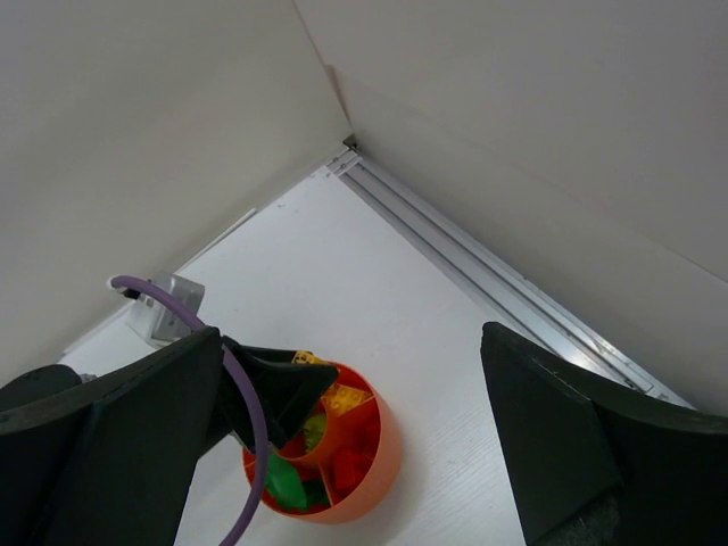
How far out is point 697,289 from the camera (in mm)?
362

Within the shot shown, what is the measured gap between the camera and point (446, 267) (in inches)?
24.32

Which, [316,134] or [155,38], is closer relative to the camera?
[155,38]

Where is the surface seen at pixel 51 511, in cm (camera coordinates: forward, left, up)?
(7.0, 4.9, -3.7)

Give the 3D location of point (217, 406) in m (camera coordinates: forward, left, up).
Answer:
(0.317, 0.105, -0.092)

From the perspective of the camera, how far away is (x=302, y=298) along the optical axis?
656mm

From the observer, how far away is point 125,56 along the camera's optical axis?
60.0 centimetres

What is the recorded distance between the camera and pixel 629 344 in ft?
1.54

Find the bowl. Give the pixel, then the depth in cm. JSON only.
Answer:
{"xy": [371, 472], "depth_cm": 39.2}

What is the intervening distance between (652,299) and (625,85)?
206mm

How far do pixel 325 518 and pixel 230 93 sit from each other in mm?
613

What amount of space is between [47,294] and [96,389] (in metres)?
0.79

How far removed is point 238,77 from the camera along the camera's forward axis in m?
0.69

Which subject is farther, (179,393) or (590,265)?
(590,265)

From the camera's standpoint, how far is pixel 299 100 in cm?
76.7

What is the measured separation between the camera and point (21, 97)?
566 millimetres

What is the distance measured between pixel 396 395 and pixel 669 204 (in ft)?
1.09

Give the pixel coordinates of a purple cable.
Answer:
(257, 414)

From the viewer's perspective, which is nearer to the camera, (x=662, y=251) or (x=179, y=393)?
(x=179, y=393)
